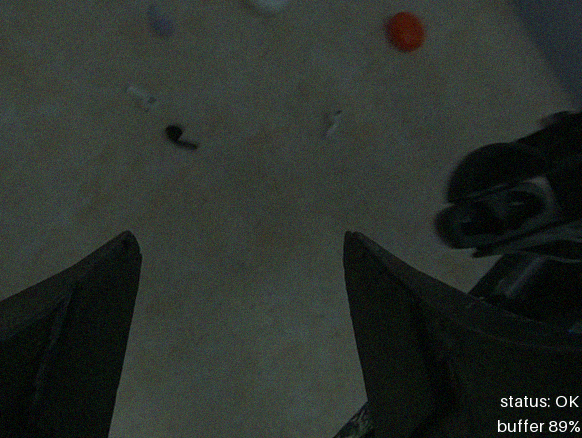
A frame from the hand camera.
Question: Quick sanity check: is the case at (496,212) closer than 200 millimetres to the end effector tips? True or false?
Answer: True

